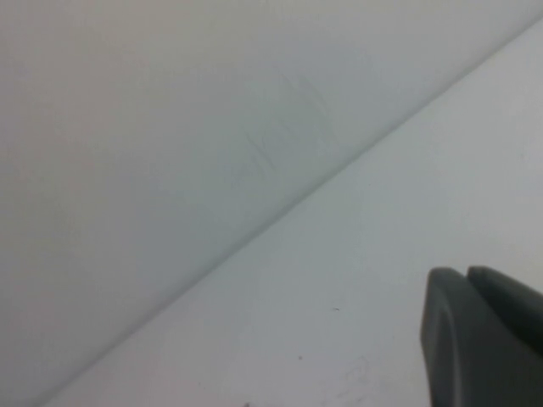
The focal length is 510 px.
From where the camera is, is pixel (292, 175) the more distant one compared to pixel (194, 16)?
Yes.
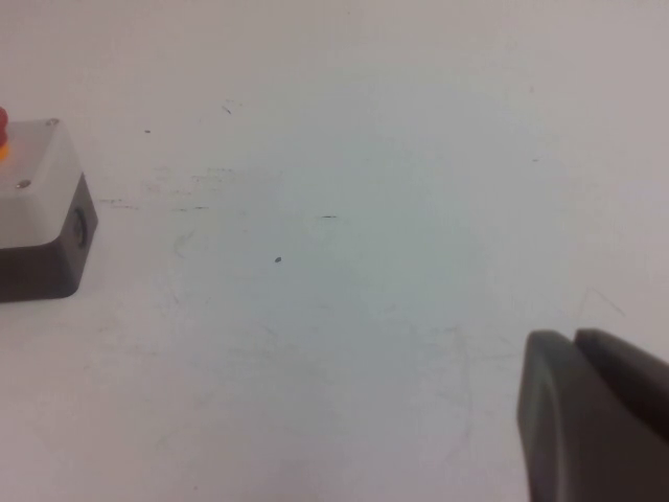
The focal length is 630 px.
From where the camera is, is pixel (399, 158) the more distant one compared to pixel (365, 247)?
Yes.
